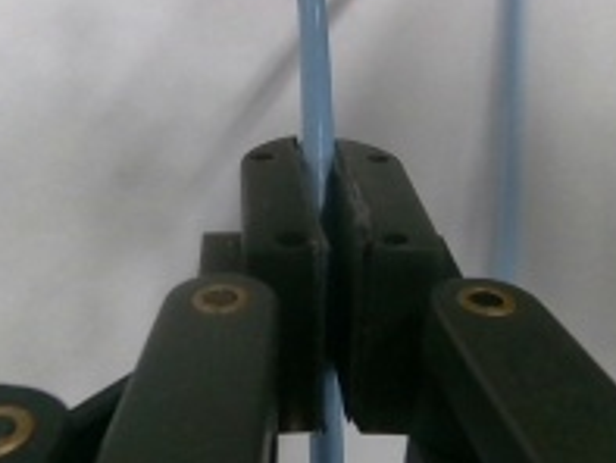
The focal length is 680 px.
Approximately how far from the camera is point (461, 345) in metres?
0.073

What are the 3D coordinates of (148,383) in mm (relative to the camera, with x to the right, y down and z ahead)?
(-16, 15, 65)

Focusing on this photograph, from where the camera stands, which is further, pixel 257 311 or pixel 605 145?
pixel 605 145

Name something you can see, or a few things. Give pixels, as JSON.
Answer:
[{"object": "blue wire", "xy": [323, 170]}]

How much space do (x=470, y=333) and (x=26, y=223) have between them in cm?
8.7

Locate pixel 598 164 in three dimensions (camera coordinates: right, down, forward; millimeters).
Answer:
(98, -22, 235)

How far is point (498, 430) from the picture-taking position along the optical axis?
63mm

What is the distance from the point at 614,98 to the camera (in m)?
0.257

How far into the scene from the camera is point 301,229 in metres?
0.094

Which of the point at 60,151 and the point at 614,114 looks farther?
the point at 614,114

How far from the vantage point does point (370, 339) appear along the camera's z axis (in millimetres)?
89

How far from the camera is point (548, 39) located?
0.806 feet

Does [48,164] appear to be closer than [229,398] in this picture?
No

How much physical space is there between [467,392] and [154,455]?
1.29 inches

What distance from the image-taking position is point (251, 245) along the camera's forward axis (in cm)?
9.0

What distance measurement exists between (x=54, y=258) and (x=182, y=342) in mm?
64

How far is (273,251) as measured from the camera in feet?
0.291
